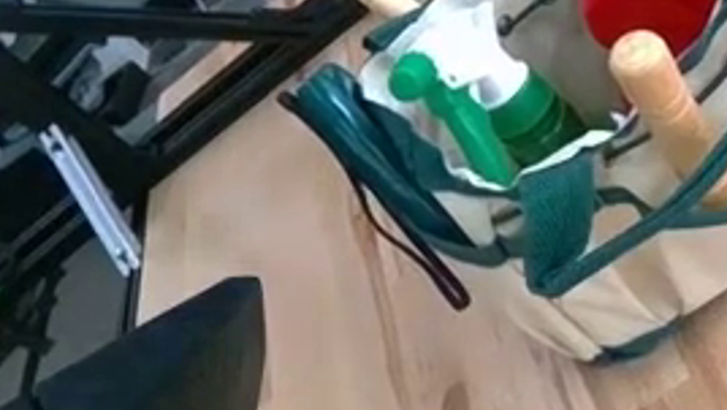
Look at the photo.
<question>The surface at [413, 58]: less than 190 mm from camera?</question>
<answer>No</answer>
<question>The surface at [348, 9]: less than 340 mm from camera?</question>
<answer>No</answer>
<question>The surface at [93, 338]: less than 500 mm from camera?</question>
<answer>No</answer>
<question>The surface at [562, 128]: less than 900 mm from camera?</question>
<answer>Yes</answer>
